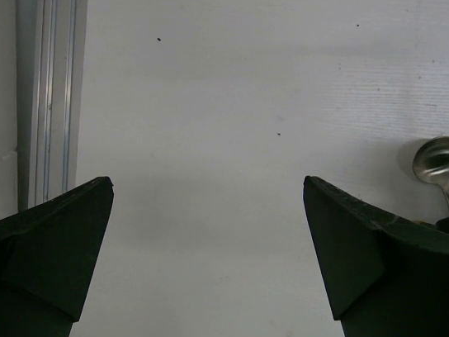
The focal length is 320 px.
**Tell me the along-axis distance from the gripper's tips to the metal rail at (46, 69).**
Approximately 10.7 in

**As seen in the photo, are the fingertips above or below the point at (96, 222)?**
Above

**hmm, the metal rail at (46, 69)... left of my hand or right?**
Left

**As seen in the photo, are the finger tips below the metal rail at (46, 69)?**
Yes

